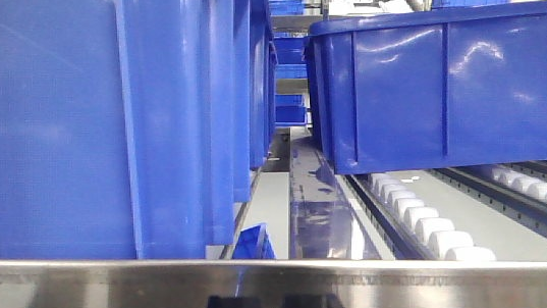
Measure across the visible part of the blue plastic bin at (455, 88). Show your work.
Actual size ≈ 17.7 cm
Edge pixels: (450, 9), (461, 164)
Size in the image = sqrt((461 - 450)^2 + (164 - 9)^2) = 155 px
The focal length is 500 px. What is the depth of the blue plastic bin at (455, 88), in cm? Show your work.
Depth = focal length * actual size / size in the image = 500 * 17.7 / 155 = 57.1 cm
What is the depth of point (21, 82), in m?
0.206
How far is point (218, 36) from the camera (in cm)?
22.8
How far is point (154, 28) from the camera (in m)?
0.200
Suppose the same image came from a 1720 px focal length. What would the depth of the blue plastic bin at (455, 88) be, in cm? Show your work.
Depth = focal length * actual size / size in the image = 1720 * 17.7 / 155 = 196.4 cm
